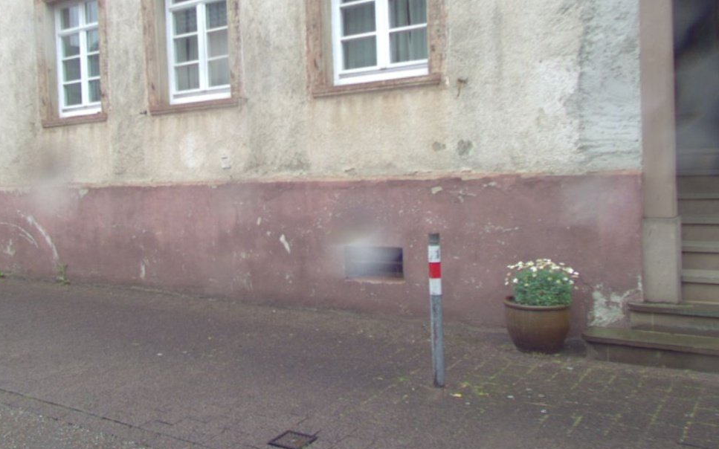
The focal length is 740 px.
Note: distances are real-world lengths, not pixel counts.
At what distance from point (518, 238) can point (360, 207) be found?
1.37m

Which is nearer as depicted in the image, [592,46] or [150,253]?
[592,46]

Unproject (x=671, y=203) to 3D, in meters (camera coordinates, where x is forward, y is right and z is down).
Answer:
(5.56, 2.10, -0.15)

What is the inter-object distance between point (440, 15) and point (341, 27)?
1.07 meters

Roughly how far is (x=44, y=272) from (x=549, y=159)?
20.7 ft

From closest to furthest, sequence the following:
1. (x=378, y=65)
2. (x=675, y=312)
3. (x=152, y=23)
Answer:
1. (x=675, y=312)
2. (x=378, y=65)
3. (x=152, y=23)

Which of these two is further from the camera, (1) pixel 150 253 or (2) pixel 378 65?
(1) pixel 150 253

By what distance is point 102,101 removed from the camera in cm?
926

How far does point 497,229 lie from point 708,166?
202 cm

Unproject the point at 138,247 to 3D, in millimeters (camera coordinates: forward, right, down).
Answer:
(8058, -2466, 254)

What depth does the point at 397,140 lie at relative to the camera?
254 inches

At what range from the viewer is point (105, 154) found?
828 centimetres

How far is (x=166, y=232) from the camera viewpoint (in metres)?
7.83

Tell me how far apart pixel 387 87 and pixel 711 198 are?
2.65m

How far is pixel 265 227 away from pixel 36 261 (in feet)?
12.2

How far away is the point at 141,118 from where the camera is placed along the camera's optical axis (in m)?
7.98

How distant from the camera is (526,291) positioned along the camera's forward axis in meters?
5.59

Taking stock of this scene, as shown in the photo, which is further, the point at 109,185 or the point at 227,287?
the point at 109,185

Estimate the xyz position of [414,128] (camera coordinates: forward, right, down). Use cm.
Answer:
(638, 44, -79)

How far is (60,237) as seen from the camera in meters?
8.72

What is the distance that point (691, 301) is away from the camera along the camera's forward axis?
5593mm

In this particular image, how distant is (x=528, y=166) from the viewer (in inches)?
234

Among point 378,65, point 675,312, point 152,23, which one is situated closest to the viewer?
point 675,312
